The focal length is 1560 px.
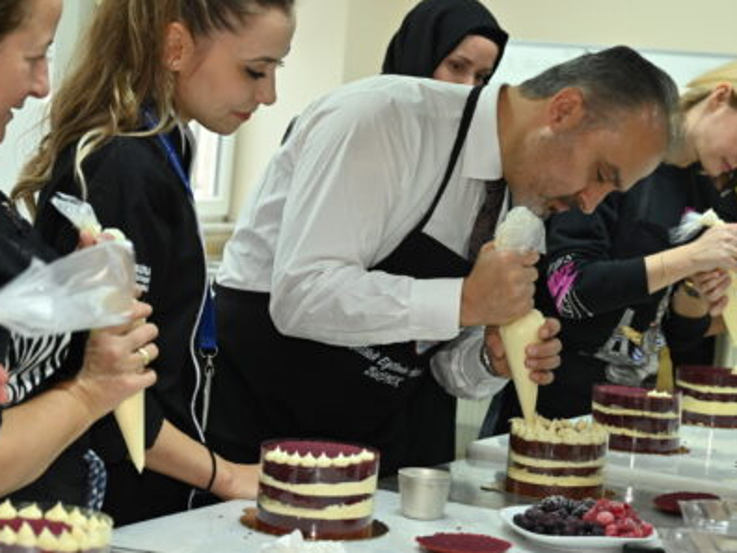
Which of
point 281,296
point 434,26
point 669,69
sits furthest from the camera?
point 669,69

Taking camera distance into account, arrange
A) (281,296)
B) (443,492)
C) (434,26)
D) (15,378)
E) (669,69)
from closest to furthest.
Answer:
(15,378) → (443,492) → (281,296) → (434,26) → (669,69)

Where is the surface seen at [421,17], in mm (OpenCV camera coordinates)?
(138, -669, 4044)

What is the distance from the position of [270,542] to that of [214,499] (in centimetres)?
50

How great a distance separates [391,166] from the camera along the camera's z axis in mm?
2923

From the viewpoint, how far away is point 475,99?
9.93ft

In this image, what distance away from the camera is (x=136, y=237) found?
7.87ft

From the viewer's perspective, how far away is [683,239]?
409 centimetres

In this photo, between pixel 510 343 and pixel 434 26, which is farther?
pixel 434 26

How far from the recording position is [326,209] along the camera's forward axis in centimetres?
283

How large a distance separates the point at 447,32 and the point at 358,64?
12.2ft

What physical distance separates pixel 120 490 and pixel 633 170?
3.66ft

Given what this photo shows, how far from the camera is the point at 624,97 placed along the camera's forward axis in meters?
2.87

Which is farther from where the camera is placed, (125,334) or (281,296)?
(281,296)

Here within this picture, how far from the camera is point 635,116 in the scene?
9.46 feet

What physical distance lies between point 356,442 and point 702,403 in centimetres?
101

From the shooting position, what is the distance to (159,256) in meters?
2.43

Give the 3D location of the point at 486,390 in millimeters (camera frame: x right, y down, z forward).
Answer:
(239, 230, 3149)

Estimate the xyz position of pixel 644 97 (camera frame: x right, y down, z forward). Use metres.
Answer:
(0.51, -0.33, 2.89)

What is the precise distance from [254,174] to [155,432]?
5.34m

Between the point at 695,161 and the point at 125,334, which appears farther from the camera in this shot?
the point at 695,161

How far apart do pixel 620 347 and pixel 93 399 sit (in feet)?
7.55

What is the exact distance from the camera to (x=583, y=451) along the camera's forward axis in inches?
105
